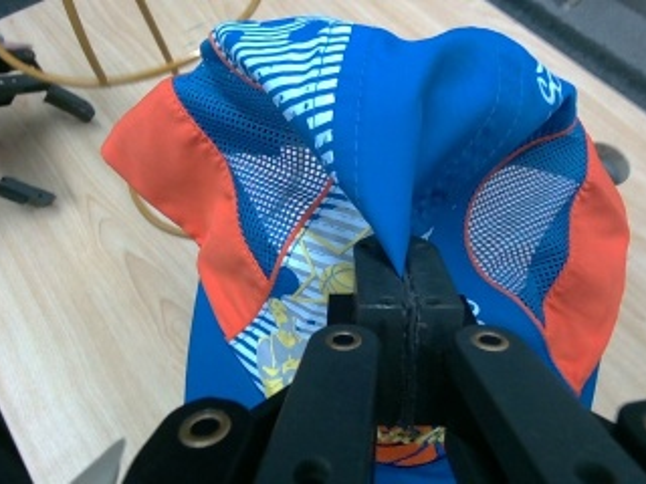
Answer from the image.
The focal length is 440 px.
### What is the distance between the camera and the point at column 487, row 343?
Roughly 71 mm

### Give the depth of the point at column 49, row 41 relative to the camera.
Roughly 495 mm

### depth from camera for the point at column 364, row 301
Roughly 82 mm

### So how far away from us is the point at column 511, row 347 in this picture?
Roughly 67 mm

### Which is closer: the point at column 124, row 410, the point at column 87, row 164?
The point at column 124, row 410

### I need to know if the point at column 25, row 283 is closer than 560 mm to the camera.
Yep

